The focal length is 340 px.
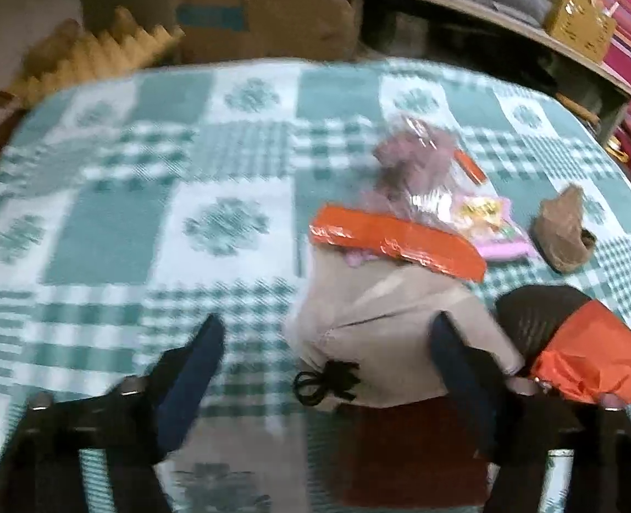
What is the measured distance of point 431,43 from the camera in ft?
2.252

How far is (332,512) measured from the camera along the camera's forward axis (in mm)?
110

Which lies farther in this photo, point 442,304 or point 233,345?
point 233,345

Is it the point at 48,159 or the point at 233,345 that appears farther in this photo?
the point at 48,159

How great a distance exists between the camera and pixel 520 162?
0.265 meters

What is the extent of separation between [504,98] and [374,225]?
0.326 metres

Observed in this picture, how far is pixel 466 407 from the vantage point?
85 millimetres

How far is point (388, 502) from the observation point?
108 mm

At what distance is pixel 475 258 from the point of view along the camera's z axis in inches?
5.84

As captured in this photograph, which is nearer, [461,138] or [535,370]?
[535,370]

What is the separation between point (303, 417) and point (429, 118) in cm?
27.2

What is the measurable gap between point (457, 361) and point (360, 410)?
5.4 cm

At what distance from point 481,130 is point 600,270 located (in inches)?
6.94

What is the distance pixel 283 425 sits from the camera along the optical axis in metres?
0.132

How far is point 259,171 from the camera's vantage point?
0.221 metres

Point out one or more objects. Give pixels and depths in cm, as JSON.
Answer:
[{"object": "orange wrapper", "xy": [397, 242], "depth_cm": 15.2}, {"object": "checked worktop", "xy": [106, 234], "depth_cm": 17.8}, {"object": "orange bag", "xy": [601, 366], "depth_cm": 9.3}, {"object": "crumpled brown paper", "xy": [565, 234], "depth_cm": 17.5}, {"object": "beige drawstring pouch", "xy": [381, 322], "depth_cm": 12.3}, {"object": "pink packet", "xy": [496, 226], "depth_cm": 19.8}]

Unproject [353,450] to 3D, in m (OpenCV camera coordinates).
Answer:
(0.014, 0.078, 0.120)

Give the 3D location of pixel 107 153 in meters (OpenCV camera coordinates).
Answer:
(-0.163, -0.076, 0.219)
